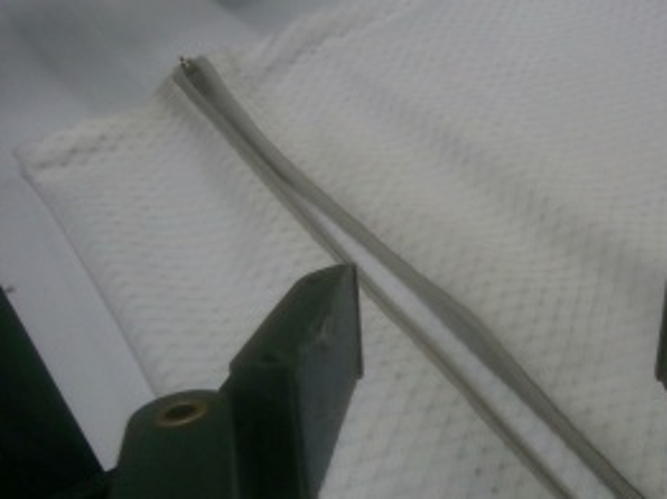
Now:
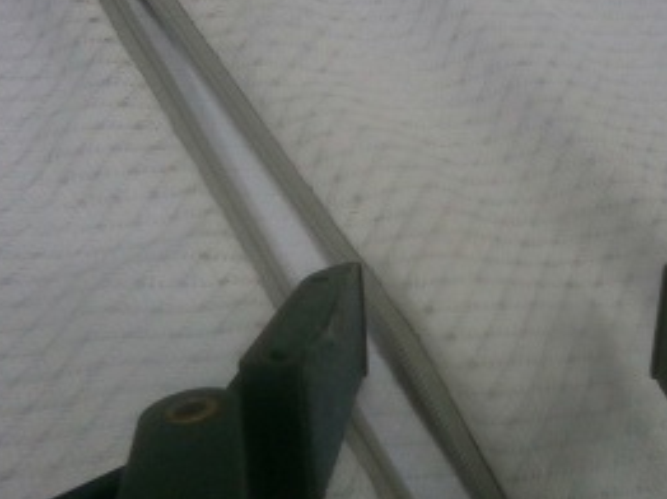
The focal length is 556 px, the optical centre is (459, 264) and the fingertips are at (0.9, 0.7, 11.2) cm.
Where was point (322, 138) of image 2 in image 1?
[401, 225]
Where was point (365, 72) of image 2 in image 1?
[416, 189]
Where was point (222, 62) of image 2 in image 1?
[333, 199]
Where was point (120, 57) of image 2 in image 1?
[278, 206]
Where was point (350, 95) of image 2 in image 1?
[410, 202]
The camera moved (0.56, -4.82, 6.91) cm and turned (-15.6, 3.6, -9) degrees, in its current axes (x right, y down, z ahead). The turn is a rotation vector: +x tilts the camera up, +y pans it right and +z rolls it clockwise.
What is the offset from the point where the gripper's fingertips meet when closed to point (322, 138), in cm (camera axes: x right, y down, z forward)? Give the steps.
Match in image 1: (401, 225)
Lens distortion: small
Without the rotation = (401, 225) rotated by (15.6, -3.6, 9) degrees = (380, 53)
Disparity in y = 53 - 138 = -85 px
Pixels from centre = 53 - 264 = -211 px
Depth = (focal length * move down - pixels from centre * move ahead) / disparity = (556 * (-4.82) - (-211) * 6.91) / (-85) = (-2679.92 - (-1458.01)) / (-85) = -1221.91 / (-85) = 14.4 cm
Right of the camera = (x - centre x) * depth / focal length = (322 - 459) * 14.4 / 556 = -3.5 cm
Down from the camera = (y - centre y) * depth / focal length = (138 - 264) * 14.4 / 556 = -3.3 cm
Offset = (right, down, depth) - fingertips = (-3.5, -3.3, 14.4) - (0.9, 0.7, 11.2) = (-4.4, -4.0, 3.2) cm
Between the fingers? no
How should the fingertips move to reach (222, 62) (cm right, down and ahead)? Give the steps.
Match in image 1: (333, 199)
Lens distortion: small
Without the rotation = (333, 199) rotated by (15.6, -3.6, 9) degrees = (310, 10)
Disparity in x = 310 - 222 = 88 px
Pixels from centre = 310 - 459 = -149 px
Depth = (focal length * move right - pixels from centre * move ahead) / disparity = (556 * 0.56 - (-149) * 6.91) / 88 = (311.36 - (-1029.59)) / 88 = 1340.95 / 88 = 15.2 cm
Right of the camera = (x - centre x) * depth / focal length = (222 - 459) * 15.2 / 556 = -6.5 cm
Down from the camera = (y - centre y) * depth / focal length = (62 - 264) * 15.2 / 556 = -5.5 cm
Offset = (right, down, depth) - fingertips = (-6.5, -5.5, 15.2) - (0.9, 0.7, 11.2) = (-7.4, -6.2, 4.0) cm
Between the fingers? no
